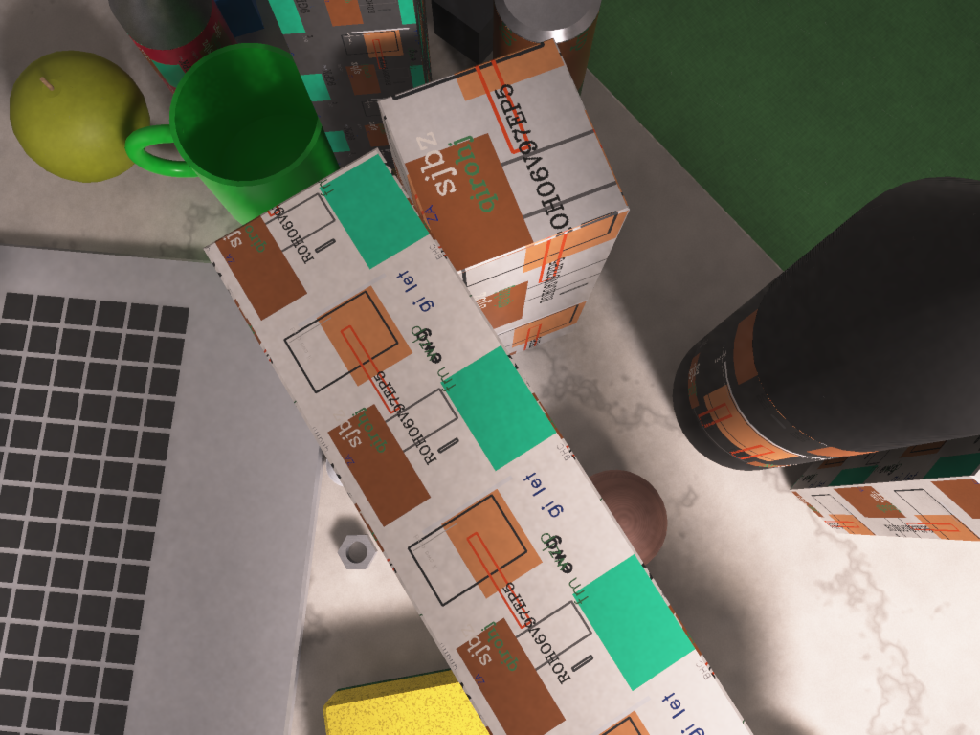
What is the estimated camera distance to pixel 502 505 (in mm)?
208

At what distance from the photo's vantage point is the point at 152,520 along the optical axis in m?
0.479

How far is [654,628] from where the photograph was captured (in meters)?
0.203

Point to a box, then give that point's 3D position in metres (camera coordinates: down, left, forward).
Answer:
[511, 188], at (-0.066, -0.008, 0.306)

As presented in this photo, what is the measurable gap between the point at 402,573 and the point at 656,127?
1.096m

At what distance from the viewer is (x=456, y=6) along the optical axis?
1.668 ft

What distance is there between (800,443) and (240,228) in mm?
255

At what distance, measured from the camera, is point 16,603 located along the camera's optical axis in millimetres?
470

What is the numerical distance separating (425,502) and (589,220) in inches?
5.52

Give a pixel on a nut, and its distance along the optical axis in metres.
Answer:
[345, 554], 0.478 metres

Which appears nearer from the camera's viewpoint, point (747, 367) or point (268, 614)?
point (747, 367)

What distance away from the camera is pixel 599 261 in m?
0.365

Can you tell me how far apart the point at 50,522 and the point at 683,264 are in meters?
0.407

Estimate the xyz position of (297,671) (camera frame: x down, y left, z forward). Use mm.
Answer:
(172, 109, 471)

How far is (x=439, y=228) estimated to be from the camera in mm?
303

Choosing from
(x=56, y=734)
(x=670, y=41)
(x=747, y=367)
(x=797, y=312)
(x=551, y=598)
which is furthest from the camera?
(x=670, y=41)

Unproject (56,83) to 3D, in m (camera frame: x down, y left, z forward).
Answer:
(-0.158, 0.242, 0.464)

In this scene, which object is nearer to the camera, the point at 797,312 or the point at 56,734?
the point at 797,312

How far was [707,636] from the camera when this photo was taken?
1.577 ft
